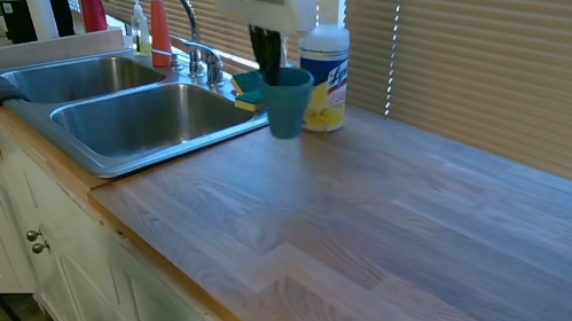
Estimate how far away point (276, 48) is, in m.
0.675
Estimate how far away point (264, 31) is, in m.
0.665
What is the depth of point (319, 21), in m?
0.600
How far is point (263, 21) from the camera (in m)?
0.644
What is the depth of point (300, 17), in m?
0.580
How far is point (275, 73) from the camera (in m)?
0.704
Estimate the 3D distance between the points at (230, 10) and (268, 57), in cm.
9.5
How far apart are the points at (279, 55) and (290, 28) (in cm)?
8.3
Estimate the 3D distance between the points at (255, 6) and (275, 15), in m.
0.046
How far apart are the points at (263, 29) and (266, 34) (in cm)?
1.0
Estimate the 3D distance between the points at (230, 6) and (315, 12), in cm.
16.4
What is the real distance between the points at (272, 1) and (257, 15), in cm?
4.4
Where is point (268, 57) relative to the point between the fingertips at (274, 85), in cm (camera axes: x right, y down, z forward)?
-0.8, -3.2, -4.1
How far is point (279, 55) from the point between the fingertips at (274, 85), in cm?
5.4
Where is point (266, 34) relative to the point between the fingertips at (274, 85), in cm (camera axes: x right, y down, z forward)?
-1.0, -5.9, -6.2
